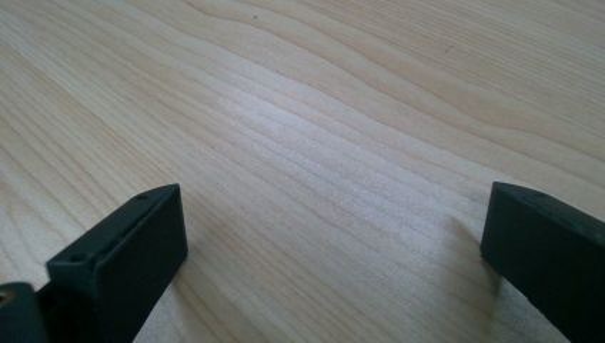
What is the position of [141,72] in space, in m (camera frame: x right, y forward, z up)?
(-0.068, 0.131, 0.042)

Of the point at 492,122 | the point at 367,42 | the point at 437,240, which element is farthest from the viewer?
the point at 367,42

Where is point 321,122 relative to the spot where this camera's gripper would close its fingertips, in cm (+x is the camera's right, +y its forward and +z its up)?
(-0.1, 0.5, 2.5)

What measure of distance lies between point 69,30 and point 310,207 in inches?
5.59

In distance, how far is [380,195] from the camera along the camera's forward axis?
0.340 feet

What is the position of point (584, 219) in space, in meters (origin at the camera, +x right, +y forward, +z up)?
(0.055, 0.060, -0.009)

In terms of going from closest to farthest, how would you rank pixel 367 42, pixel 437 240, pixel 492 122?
pixel 437 240
pixel 492 122
pixel 367 42

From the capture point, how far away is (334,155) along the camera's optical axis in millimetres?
111

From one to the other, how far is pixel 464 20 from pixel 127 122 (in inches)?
6.04

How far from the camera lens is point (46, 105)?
0.404 feet

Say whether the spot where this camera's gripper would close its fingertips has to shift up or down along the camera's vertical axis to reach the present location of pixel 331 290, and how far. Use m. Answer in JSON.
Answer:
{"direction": "down", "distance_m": 0.028}

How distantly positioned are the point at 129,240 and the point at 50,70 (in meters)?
0.118

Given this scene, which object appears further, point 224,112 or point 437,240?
point 224,112

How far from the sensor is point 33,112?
0.399 ft

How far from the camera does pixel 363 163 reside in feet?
0.358

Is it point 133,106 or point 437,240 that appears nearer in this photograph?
point 437,240

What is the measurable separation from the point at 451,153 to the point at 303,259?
65 mm

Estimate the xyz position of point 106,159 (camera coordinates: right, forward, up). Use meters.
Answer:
(-0.071, 0.111, 0.004)

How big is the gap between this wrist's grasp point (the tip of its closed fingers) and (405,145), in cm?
3.3

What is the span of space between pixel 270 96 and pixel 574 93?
121 mm

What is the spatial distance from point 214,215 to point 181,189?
1.5cm

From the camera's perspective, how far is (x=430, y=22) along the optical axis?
0.470 ft

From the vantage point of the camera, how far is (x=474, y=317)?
86 millimetres

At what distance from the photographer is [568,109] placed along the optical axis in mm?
119

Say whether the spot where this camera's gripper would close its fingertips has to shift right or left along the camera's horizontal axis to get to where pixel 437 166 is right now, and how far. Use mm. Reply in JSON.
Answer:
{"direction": "right", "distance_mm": 39}

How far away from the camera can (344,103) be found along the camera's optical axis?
0.122 m

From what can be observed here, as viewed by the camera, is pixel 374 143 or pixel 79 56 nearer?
pixel 374 143
